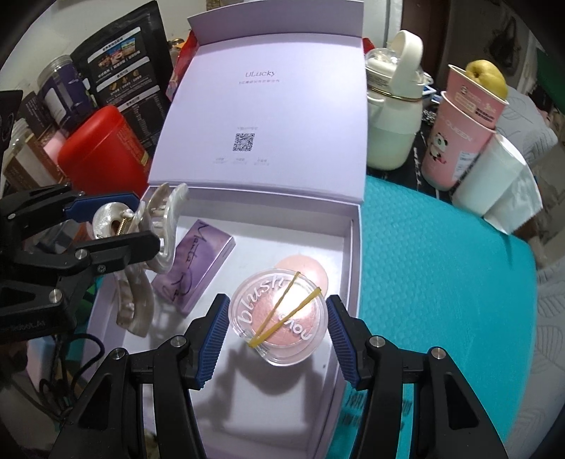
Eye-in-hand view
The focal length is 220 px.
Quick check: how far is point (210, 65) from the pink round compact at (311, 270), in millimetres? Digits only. 269
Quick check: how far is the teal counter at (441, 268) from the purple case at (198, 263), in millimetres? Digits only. 257
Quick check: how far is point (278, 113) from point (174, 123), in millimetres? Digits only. 122
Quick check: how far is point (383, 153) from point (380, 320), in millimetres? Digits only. 197
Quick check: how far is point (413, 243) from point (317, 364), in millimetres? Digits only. 159
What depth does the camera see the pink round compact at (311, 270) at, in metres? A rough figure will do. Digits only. 0.18
